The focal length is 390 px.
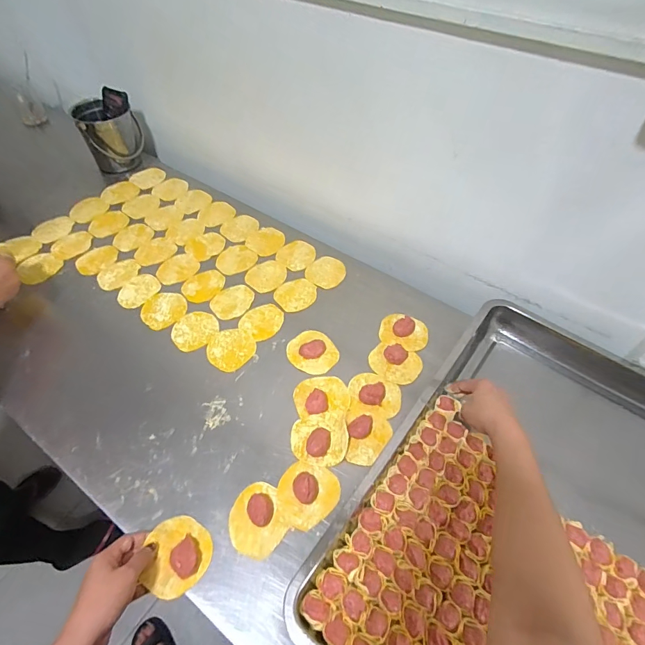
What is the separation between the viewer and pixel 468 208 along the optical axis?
0.695 m

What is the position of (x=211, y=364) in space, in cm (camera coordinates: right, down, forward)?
(-18.4, 7.0, 65.3)

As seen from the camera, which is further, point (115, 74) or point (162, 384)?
point (115, 74)

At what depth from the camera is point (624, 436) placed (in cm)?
62.5

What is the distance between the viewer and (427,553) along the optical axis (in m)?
0.469

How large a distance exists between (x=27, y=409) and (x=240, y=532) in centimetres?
38.3

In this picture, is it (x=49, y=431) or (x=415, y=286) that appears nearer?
(x=49, y=431)

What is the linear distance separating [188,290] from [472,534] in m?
0.605

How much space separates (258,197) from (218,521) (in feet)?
2.385

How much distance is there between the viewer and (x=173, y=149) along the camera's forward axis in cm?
102.3

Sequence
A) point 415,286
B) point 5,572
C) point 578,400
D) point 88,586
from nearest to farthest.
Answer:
point 88,586
point 578,400
point 415,286
point 5,572

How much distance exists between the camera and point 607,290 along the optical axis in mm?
620

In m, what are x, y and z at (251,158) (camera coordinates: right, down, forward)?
(-0.166, -0.386, 0.926)

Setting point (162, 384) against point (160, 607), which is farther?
point (160, 607)

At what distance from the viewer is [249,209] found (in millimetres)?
1017

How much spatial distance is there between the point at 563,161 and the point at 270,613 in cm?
69.7

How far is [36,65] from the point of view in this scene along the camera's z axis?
39.85 inches

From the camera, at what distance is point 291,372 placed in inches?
25.43

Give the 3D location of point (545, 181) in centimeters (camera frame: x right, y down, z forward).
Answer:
(33.1, -20.8, 58.4)

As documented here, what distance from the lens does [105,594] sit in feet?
1.293

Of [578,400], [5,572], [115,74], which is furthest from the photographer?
[5,572]

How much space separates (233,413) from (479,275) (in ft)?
1.645

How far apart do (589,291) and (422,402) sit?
334mm
